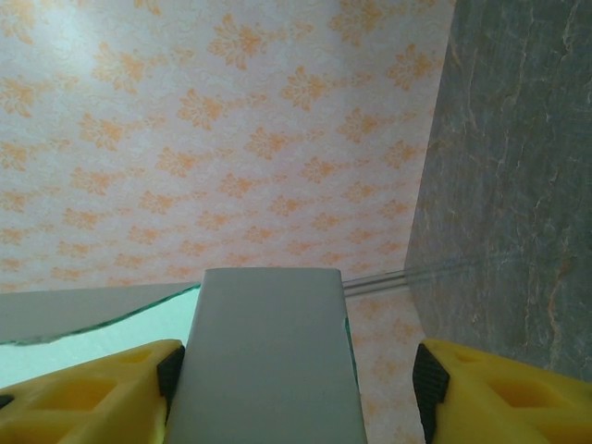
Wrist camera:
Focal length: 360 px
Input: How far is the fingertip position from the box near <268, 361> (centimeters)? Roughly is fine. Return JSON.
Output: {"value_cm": 1}
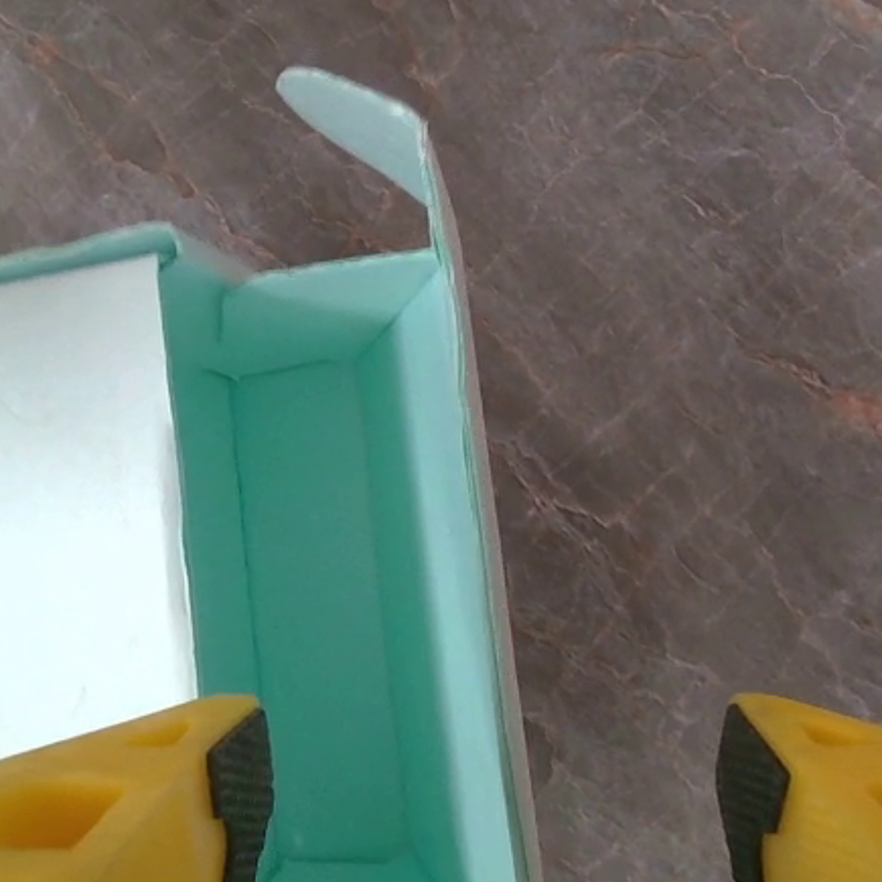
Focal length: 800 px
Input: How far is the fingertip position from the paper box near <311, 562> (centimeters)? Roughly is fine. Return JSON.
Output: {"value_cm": 14}
